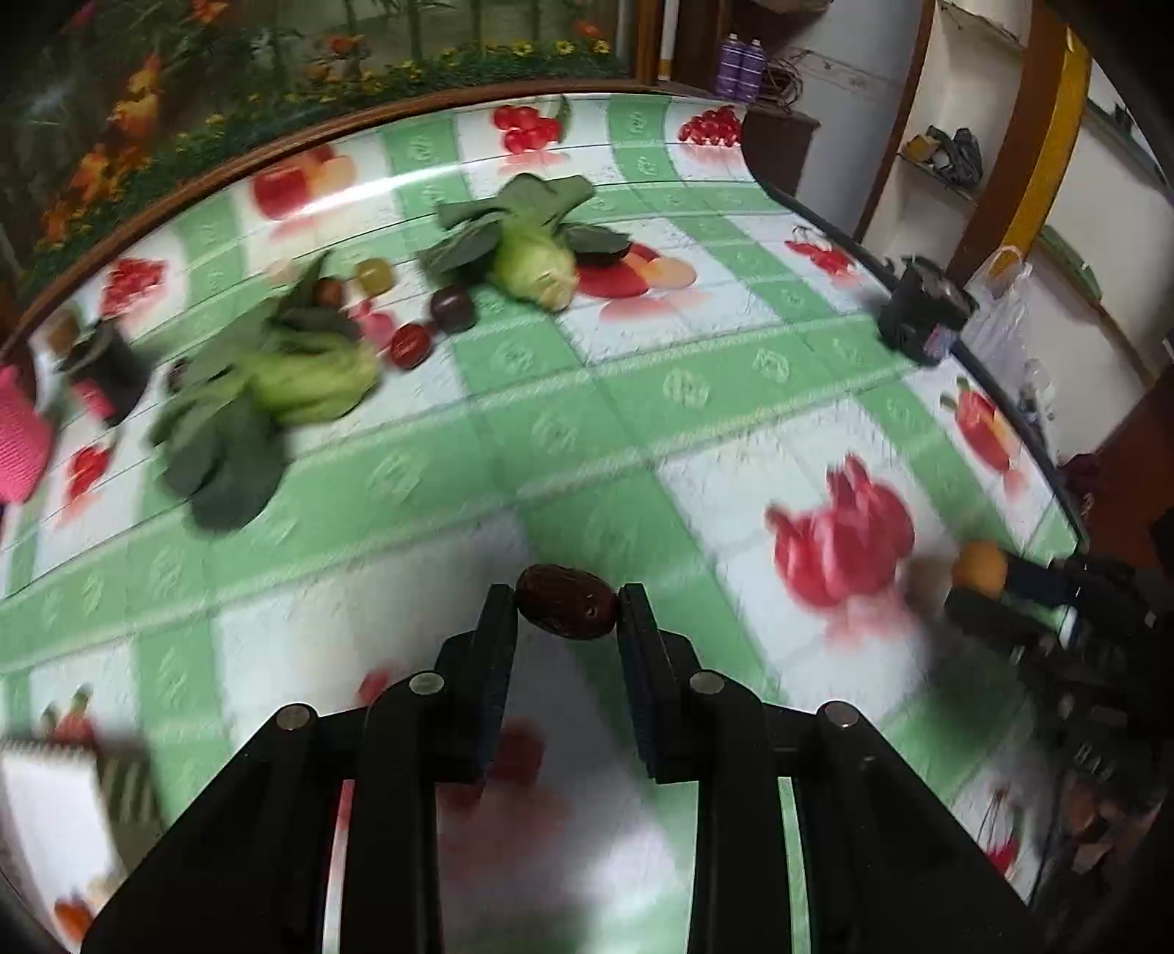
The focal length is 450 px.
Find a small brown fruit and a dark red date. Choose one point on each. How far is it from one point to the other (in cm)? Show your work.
Small brown fruit: at (330, 290), depth ≈ 22.3 cm
Dark red date: at (565, 613), depth ≈ 11.3 cm
Difference in the image plane ≈ 20.0 cm
Depth difference = 22.3 − 11.3 = 11.0 cm
Straight-line distance = √(difference in the image plane² + depth difference²) = √(20.0² + 11.0²) = 22.8 cm
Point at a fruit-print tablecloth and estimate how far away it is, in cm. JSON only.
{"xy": [660, 382], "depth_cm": 20.7}
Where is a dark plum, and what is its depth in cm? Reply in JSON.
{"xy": [453, 309], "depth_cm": 21.1}
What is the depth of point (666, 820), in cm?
11.1
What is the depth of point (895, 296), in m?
0.231
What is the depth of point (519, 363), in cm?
21.0
